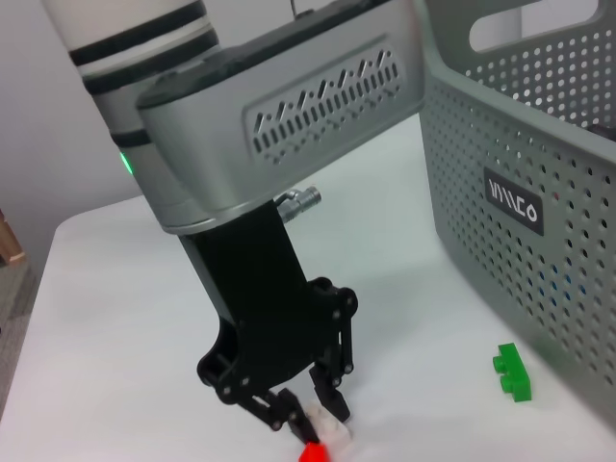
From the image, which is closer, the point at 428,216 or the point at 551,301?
the point at 551,301

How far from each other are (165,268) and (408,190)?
238 mm

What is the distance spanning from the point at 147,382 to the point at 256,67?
0.274 m

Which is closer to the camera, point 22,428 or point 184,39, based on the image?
point 184,39

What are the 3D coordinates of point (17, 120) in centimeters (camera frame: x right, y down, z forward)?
(-32.1, -12.3, 64.0)

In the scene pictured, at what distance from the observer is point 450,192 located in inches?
15.60

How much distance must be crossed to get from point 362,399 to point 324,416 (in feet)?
0.100

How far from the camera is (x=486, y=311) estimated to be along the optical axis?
15.39 inches

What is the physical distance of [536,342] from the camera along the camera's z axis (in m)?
0.336

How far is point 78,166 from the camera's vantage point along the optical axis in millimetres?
677

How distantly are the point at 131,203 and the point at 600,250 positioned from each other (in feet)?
1.749

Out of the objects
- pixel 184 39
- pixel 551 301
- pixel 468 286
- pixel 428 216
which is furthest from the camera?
pixel 428 216

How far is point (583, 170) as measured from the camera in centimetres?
24.0

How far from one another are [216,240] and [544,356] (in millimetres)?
207

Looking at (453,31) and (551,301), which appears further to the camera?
(453,31)

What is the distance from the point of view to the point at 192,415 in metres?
0.367

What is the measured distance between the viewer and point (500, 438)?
30.8 centimetres

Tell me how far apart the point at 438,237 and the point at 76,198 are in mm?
441

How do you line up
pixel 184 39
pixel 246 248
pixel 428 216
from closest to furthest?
pixel 184 39
pixel 246 248
pixel 428 216

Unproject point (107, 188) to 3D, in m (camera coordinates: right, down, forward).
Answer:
(-0.245, -0.055, 0.696)

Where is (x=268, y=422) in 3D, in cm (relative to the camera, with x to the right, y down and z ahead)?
(-2.3, 9.5, 29.5)

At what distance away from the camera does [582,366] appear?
29.5cm

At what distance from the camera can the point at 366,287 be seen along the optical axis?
44.2cm
